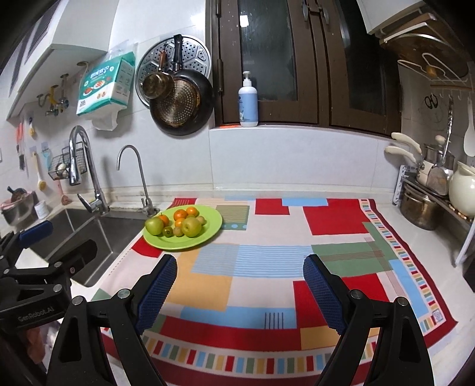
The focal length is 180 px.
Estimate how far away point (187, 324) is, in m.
0.233
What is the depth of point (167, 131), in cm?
54.3
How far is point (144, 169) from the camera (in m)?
0.635
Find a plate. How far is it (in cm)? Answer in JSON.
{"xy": [174, 243], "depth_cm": 41.1}
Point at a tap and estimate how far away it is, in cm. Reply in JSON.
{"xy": [99, 204], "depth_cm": 59.9}
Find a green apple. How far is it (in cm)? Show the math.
Location: (190, 225)
Edges: (184, 220), (198, 234)
Span in the image = sqrt((198 - 184)**2 + (234 - 220)**2) = 20 px
Actual span ~ 4.8 cm
Distance = focal length * actual span / span in the image = 180 * 4.8 / 20 = 43.2 cm
